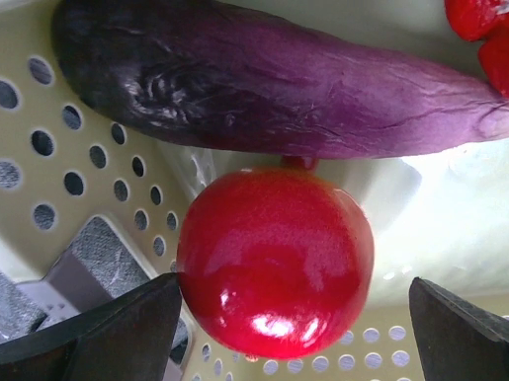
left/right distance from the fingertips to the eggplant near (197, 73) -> Left 26 mm.
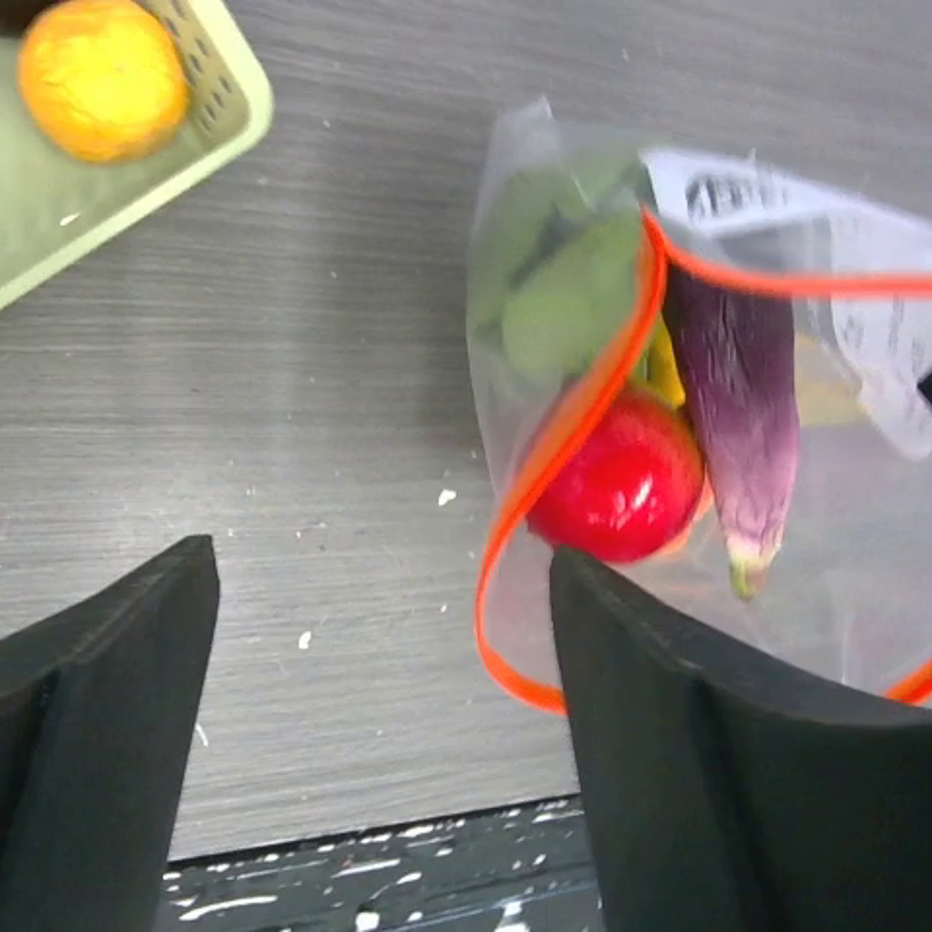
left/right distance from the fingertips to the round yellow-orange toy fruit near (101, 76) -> Left 105 mm.
